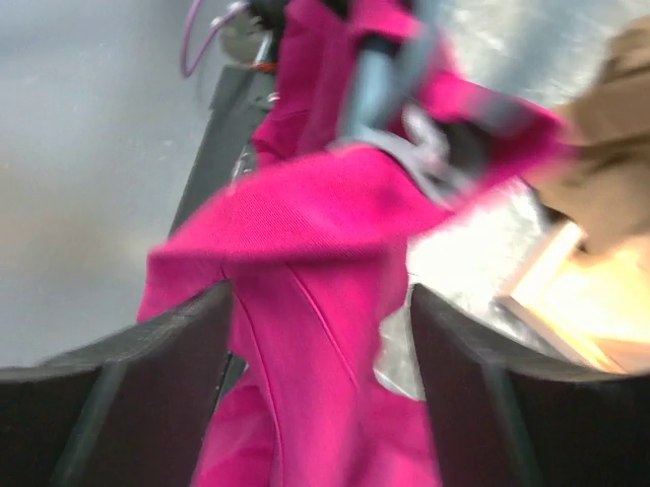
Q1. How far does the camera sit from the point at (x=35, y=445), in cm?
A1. 5.5 centimetres.

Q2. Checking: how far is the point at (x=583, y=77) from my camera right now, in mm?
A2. 497 millimetres.

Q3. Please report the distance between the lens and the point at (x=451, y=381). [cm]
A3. 9.0 centimetres.

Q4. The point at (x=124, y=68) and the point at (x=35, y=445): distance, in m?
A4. 0.583 metres.

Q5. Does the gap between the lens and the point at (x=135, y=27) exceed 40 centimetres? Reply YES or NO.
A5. YES.

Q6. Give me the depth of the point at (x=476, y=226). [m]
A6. 0.471 metres.

